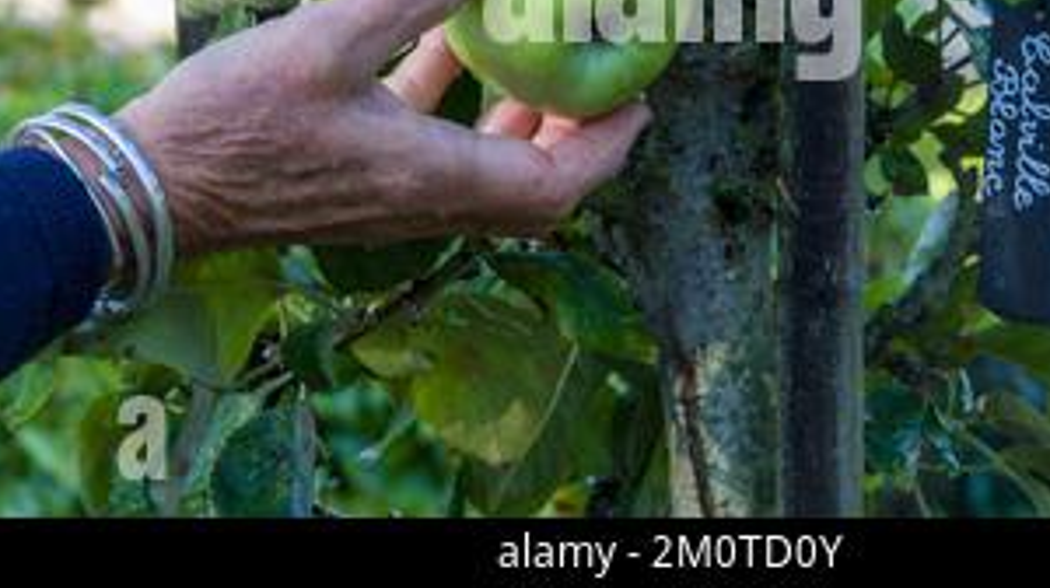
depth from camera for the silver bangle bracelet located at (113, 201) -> 1.033 meters
